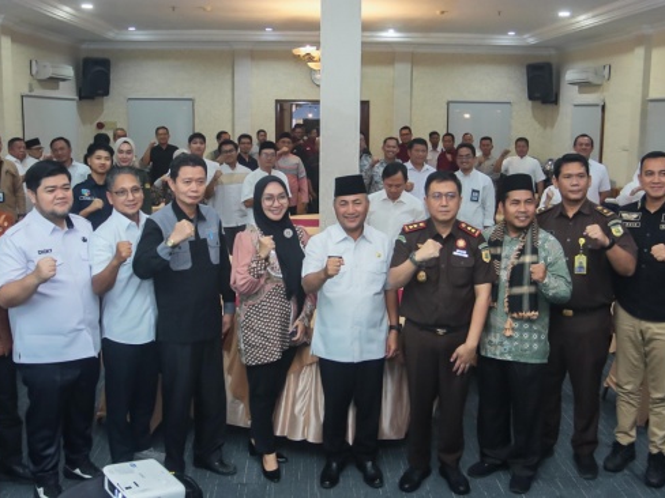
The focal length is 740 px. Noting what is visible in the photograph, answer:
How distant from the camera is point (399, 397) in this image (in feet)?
13.1

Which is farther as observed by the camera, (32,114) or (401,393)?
(32,114)

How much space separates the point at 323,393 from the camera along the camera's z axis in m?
3.82

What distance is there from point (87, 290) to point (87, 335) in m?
0.20

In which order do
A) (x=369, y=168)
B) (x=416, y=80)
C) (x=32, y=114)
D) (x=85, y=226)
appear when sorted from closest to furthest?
(x=85, y=226), (x=369, y=168), (x=32, y=114), (x=416, y=80)

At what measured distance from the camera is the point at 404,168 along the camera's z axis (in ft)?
17.1

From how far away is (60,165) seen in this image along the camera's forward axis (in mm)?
3237

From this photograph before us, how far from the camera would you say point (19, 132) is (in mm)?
10169

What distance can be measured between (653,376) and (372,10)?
7.30 meters

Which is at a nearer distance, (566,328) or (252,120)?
(566,328)

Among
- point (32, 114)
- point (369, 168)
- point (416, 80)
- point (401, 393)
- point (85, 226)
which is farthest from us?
point (416, 80)

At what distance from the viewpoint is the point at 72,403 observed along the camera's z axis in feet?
11.3

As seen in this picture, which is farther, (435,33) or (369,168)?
(435,33)

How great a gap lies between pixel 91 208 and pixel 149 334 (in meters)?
1.48

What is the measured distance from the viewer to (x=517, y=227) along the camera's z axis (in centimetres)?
348

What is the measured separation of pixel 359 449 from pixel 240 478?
0.62m

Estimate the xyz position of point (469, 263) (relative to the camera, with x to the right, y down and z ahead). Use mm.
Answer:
(627, 66, 3377)

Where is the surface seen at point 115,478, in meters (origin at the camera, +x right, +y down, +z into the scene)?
(-0.60, 0.63, 2.05)

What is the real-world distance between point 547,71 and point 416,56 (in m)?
2.32

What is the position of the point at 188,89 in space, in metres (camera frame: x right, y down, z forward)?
(-2.60, -2.89, 13.38)

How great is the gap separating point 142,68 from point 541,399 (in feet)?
37.3

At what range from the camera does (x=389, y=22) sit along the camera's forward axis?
11045 millimetres

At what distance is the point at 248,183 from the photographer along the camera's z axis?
6732 mm
